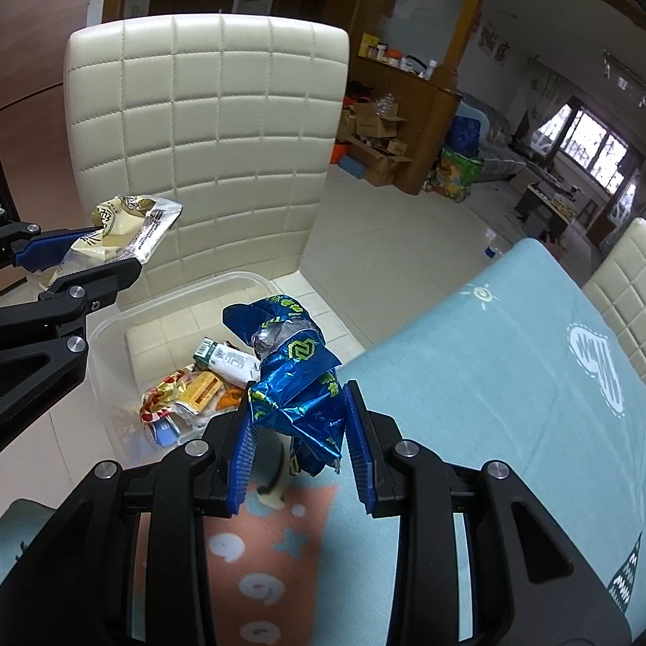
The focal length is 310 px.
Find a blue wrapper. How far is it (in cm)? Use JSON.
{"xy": [295, 398], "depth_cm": 9.9}
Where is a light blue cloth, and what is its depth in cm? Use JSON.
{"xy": [483, 380], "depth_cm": 21.3}
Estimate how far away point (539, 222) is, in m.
2.16
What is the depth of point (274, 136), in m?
0.39
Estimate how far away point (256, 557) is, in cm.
11.9
